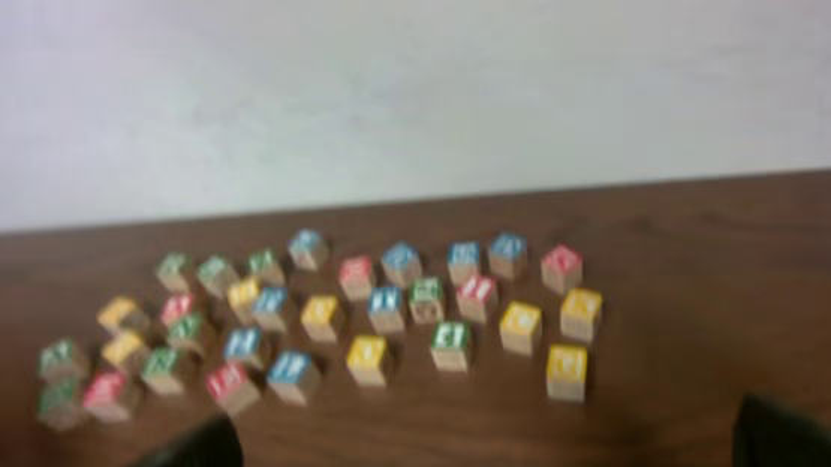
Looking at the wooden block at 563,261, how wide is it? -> 4.4 cm.
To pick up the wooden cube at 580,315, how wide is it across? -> 3.2 cm.
